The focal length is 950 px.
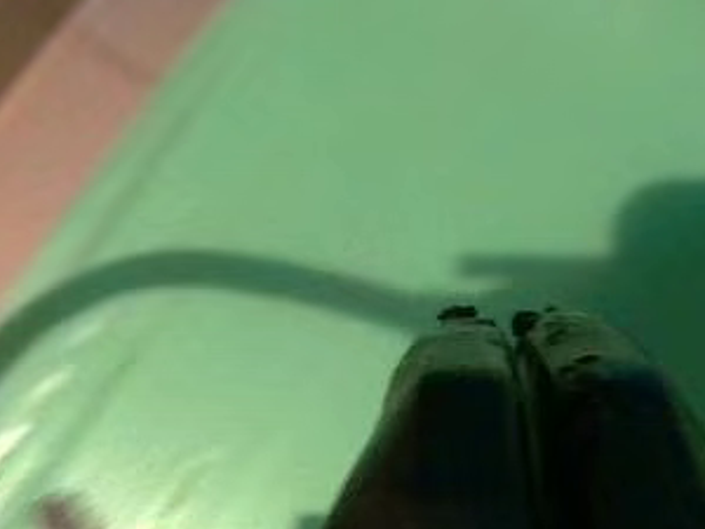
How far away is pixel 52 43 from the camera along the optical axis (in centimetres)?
85.1

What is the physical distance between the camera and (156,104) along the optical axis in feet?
0.525

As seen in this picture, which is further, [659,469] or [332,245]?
[332,245]

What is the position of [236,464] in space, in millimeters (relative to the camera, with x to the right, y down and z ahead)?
(-17, 29, 140)

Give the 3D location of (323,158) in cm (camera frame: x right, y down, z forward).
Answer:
(-0.4, -1.7, 15.1)

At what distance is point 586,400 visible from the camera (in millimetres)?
73

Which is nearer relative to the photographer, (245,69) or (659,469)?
(659,469)

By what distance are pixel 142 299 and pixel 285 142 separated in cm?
3.3

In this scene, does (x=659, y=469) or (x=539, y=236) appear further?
(x=539, y=236)

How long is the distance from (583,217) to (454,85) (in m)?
0.030

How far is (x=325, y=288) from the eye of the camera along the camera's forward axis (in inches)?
5.71

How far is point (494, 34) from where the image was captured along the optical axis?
151 millimetres

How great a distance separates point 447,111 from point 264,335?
0.045m

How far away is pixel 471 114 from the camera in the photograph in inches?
5.82

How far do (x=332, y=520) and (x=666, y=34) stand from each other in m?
0.106

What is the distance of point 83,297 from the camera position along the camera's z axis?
0.153 metres

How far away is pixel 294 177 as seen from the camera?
0.151m

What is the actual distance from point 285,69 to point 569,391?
96 mm

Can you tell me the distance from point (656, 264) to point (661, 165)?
0.051 ft

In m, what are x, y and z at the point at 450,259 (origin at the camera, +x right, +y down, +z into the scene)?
(0.015, -0.001, 0.142)

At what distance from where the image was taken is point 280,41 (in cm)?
15.8
